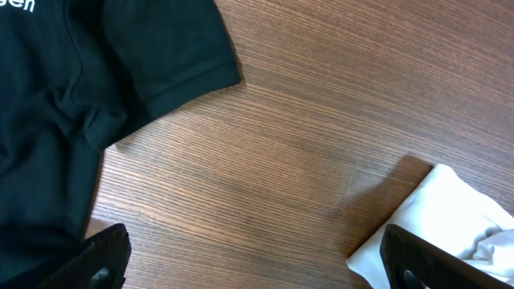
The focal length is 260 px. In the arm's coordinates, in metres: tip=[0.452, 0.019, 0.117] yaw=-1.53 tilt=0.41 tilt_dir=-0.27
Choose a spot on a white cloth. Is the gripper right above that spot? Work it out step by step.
White cloth: at (448, 213)
Going straight down, the gripper lands at: (236, 174)
Gap right in the picture ≈ 0.197 m
Gap up in the picture ≈ -0.039 m
Picture right, in the arm's axes = (cos(yaw), sin(yaw)) = (cos(-1.53), sin(-1.53)) = (0.041, -0.999)
Picture up, in the arm's axes = (-sin(yaw), cos(yaw)) = (0.999, 0.041)
Move = gap right × picture right + gap up × picture up = 0.197 × (0.041, -0.999) + (-0.039) × (0.999, 0.041) = (-0.031, -0.198) m
Goal = tip + move = (0.452, 0.019) + (-0.031, -0.198) = (0.421, -0.179) m
Length of the move = √((-0.031)² + (-0.198)²) = 0.200 m
Lined up (within 0.02 m)? 0.200 ≥ 0.02, so no
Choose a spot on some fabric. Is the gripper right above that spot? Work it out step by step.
Fabric: at (109, 60)
Going straight down, the gripper lands at: (236, 174)
Gap right in the picture ≈ -0.092 m
Gap up in the picture ≈ 0.087 m
Picture right, in the arm's axes = (cos(yaw), sin(yaw)) = (cos(-1.53), sin(-1.53)) = (0.041, -0.999)
Picture up, in the arm's axes = (-sin(yaw), cos(yaw)) = (0.999, 0.041)
Move = gap right × picture right + gap up × picture up = -0.092 × (0.041, -0.999) + 0.087 × (0.999, 0.041) = (0.083, 0.095) m
Goal = tip + move = (0.452, 0.019) + (0.083, 0.095) = (0.535, 0.114) m
Length of the move = √(0.083² + 0.095²) = 0.126 m
Lined up (within 0.02 m)? 0.126 ≥ 0.02, so no
